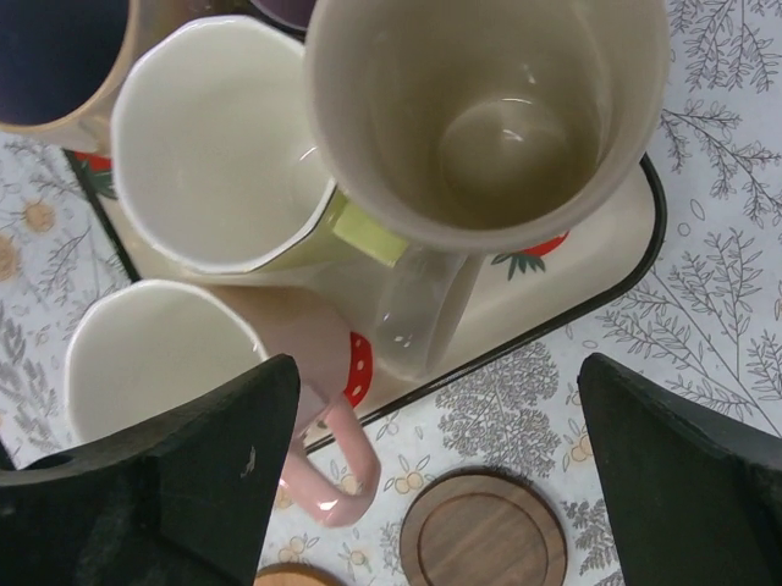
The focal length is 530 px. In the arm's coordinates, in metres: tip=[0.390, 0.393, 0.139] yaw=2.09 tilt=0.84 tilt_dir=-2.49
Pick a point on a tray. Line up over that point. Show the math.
Tray: pixel (541, 286)
Spot straight below the gripper: (478, 323)
Offset right in the image ~ 0.032 m
Offset up in the image ~ 0.019 m
Image right, in the arm's axes = (cos(yaw), sin(yaw)) = (cos(2.09), sin(2.09)) = (-0.496, 0.868)
Image up, in the arm's axes = (-sin(yaw), cos(yaw)) = (-0.868, -0.496)
Move = offset right * image right + offset up * image up = 0.032 * (-0.496, 0.868) + 0.019 * (-0.868, -0.496) = (-0.032, 0.018) m
Goal = tip + move = (0.390, 0.393) + (-0.032, 0.018) = (0.358, 0.411) m
Length of the move = sqrt((-0.032)**2 + 0.018**2) = 0.037 m
Lined up already (within 0.02 m)? 0.037 >= 0.02, so no
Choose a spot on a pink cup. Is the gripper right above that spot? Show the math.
Pink cup: pixel (171, 336)
Spot straight below the gripper: (478, 323)
Offset right in the image ~ -0.113 m
Offset up in the image ~ 0.002 m
Image right, in the arm's axes = (cos(yaw), sin(yaw)) = (cos(2.09), sin(2.09)) = (-0.496, 0.868)
Image up, in the arm's axes = (-sin(yaw), cos(yaw)) = (-0.868, -0.496)
Move = offset right * image right + offset up * image up = -0.113 * (-0.496, 0.868) + 0.002 * (-0.868, -0.496) = (0.054, -0.099) m
Goal = tip + move = (0.390, 0.393) + (0.054, -0.099) = (0.444, 0.294) m
Length of the move = sqrt(0.054**2 + (-0.099)**2) = 0.113 m
Lined up (within 0.02 m)? 0.113 >= 0.02, so no
